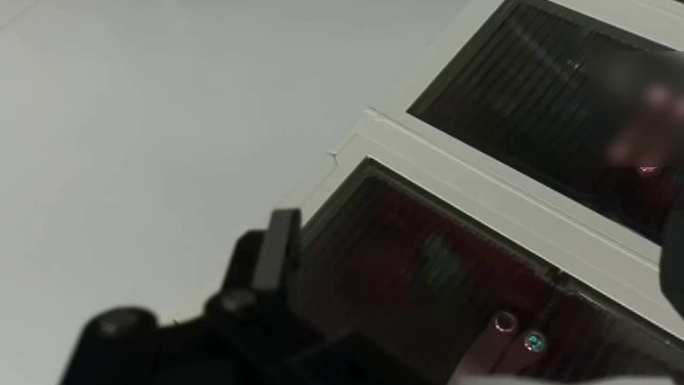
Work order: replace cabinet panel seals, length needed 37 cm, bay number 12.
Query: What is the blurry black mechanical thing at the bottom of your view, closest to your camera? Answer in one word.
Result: Gripper
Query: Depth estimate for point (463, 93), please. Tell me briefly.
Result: Maybe 64.4 cm.
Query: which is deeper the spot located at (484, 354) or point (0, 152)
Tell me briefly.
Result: It would be point (0, 152).
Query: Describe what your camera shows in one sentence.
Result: A tilted view shows a plain light grey surface on the left, off-white frames around dark, glossy, reddish panels on the right, and blurry black gripper parts in the foreground.
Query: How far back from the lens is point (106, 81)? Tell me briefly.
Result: Roughly 110.9 cm from the viewpoint.
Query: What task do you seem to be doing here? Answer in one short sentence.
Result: The task isn't clear, but I seem to be working close to a pale-framed unit with dark panels.
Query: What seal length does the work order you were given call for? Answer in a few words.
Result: 37 cm
